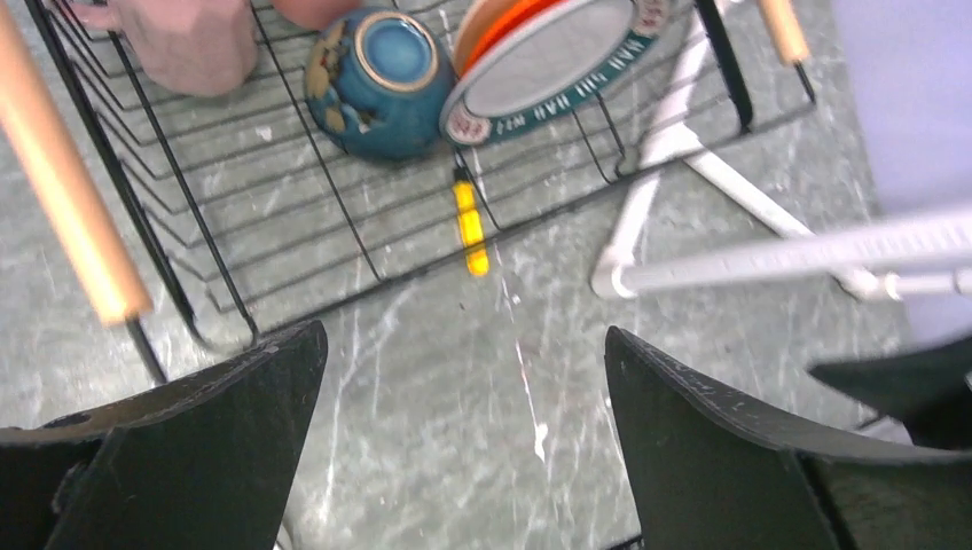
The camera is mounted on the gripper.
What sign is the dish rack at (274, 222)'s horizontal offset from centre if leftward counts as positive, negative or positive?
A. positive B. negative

A

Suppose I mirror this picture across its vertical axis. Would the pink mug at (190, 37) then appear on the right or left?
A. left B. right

B

